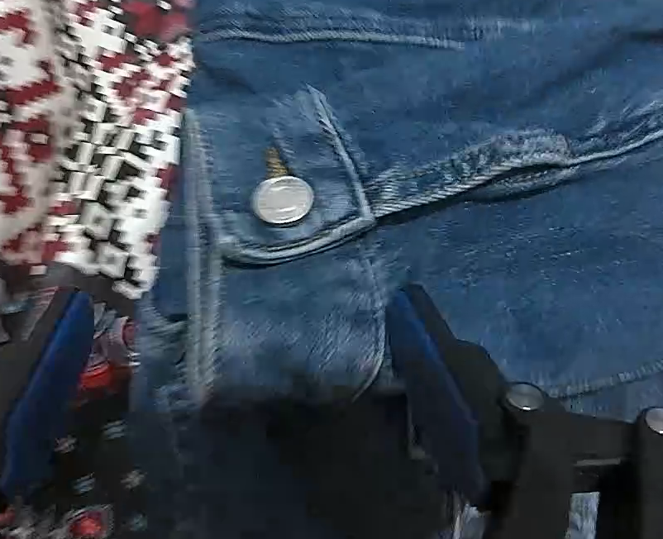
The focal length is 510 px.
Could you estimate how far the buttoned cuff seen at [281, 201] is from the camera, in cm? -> ~15.0 cm.
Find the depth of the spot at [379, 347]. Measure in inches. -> ~5.5 in.
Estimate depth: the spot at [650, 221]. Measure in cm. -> ~14.9 cm.
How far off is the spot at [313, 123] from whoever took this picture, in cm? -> ~16.3 cm.
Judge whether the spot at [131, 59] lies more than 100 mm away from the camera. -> Yep.
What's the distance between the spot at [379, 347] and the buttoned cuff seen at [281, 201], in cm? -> ~5.2 cm.
